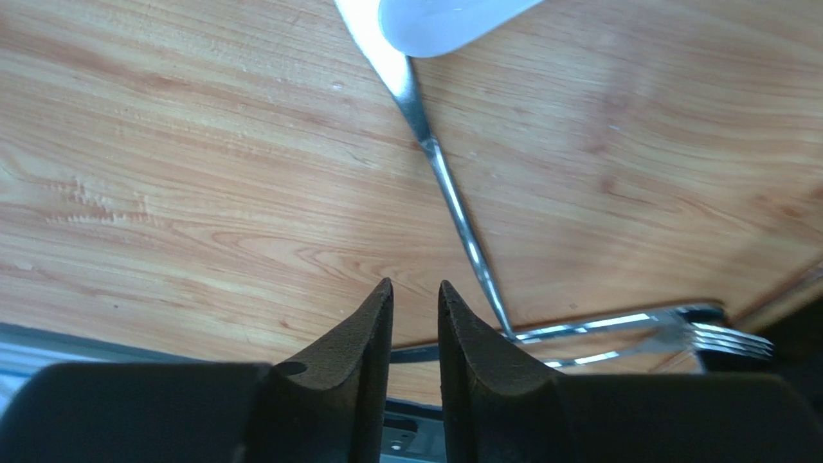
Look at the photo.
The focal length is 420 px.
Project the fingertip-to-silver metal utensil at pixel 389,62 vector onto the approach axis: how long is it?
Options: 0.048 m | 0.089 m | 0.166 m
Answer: 0.048 m
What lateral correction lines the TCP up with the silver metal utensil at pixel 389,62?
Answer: left by 0.009 m
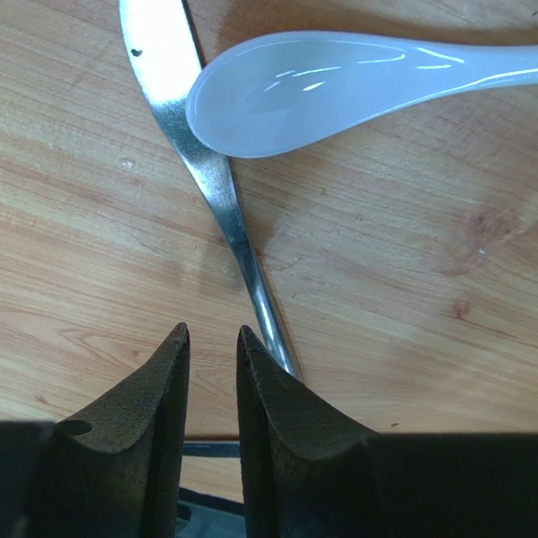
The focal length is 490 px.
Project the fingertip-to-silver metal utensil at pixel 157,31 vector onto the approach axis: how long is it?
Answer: 0.017 m
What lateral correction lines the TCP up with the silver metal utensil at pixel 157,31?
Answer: left by 0.011 m
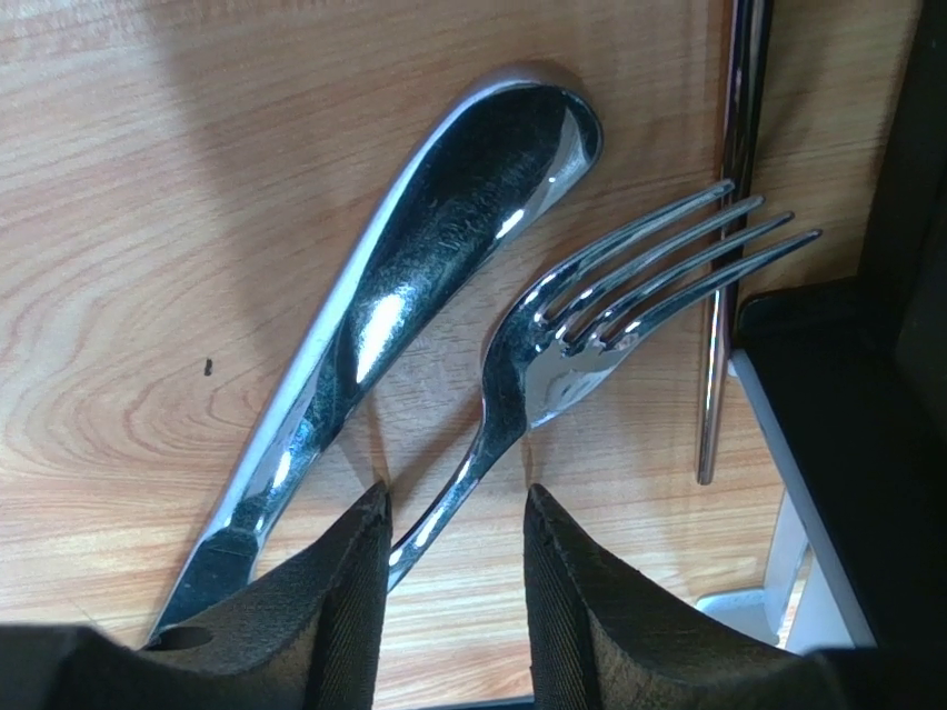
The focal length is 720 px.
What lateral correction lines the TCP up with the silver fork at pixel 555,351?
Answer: right by 0.016 m
